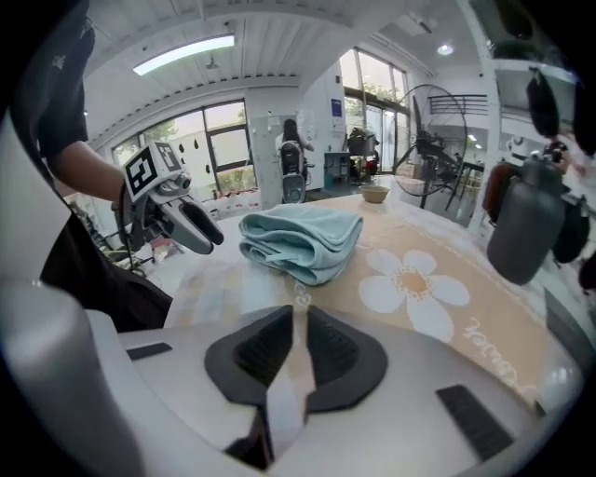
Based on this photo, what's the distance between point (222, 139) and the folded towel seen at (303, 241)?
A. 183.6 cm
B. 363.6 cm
B. 363.6 cm
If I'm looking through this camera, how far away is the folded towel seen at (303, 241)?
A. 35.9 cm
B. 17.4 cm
B. 17.4 cm
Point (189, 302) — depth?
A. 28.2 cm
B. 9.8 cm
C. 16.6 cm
C. 16.6 cm
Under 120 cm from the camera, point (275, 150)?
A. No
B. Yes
A. No
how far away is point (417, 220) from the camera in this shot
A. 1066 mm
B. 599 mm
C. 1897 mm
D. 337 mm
D. 337 mm
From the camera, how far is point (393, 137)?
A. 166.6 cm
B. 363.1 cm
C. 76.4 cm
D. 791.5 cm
B. 363.1 cm
